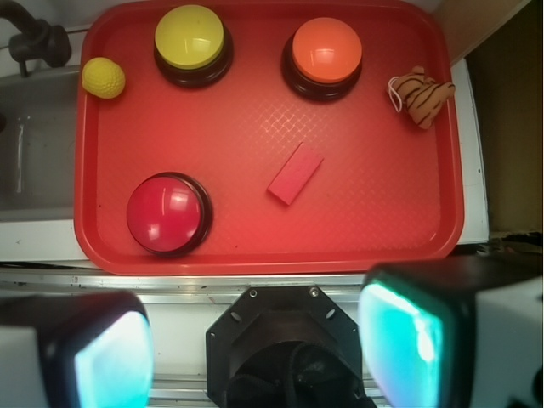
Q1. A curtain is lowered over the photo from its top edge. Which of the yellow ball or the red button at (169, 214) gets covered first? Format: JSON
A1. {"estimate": "the yellow ball"}

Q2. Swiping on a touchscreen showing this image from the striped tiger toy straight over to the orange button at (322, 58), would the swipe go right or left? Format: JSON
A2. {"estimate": "left"}

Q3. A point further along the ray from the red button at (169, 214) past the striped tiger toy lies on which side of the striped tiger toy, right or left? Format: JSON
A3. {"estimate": "right"}

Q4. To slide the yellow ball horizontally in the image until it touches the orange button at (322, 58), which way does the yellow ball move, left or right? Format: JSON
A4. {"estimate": "right"}

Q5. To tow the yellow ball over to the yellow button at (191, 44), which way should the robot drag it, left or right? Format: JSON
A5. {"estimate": "right"}

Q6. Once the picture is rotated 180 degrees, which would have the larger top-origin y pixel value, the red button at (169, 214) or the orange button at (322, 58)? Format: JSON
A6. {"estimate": "the orange button"}

